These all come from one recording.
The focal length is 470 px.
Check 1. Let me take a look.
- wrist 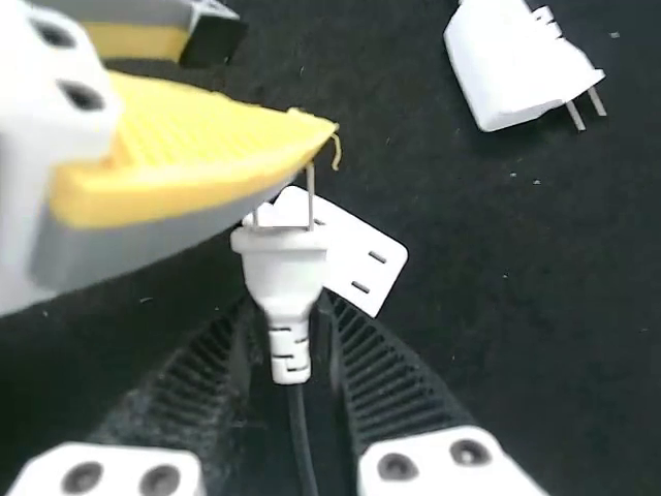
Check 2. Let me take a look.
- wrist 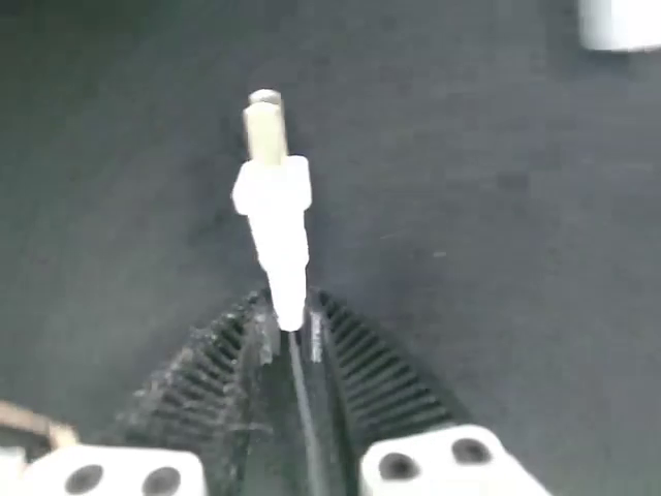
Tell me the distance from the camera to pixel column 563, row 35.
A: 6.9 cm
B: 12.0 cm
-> B
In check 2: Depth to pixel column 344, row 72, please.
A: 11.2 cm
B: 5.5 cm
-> A
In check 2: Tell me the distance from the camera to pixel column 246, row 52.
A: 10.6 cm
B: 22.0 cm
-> A
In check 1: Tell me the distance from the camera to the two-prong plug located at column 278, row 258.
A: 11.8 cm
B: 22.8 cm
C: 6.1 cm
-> A
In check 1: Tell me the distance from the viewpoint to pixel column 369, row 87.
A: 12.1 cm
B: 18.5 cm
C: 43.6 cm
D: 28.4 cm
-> B
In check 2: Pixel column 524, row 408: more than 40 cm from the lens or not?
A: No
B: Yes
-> A
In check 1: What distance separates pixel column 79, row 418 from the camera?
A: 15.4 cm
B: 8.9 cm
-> A
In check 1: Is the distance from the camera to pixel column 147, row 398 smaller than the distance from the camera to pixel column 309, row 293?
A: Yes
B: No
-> A
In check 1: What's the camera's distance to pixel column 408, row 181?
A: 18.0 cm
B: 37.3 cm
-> A
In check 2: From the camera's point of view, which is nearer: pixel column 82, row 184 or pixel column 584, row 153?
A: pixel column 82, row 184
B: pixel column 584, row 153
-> A
